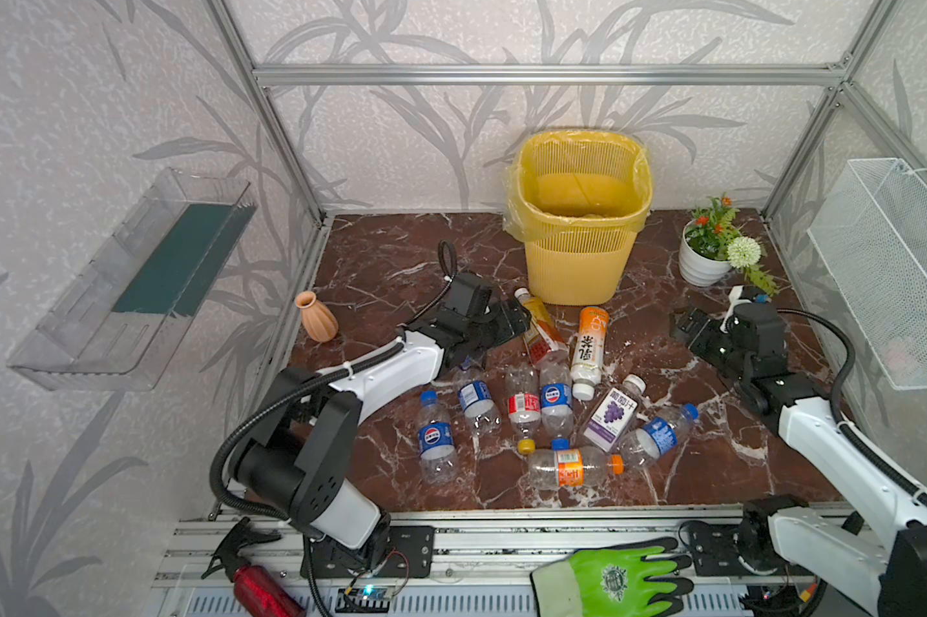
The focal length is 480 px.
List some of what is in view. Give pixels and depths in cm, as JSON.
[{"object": "white pot with flowers", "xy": [711, 246], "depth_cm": 105.5}, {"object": "small peach ribbed vase", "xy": [318, 321], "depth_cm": 93.7}]
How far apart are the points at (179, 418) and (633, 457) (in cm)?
76.5
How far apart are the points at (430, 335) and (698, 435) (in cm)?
54.6
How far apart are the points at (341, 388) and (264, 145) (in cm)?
77.2
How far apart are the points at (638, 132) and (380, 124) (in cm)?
58.8
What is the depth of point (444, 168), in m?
1.167
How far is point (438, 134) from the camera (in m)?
1.094
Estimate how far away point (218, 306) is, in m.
0.893
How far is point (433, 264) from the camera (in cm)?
113.2
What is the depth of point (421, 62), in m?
0.965
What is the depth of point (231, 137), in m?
0.927
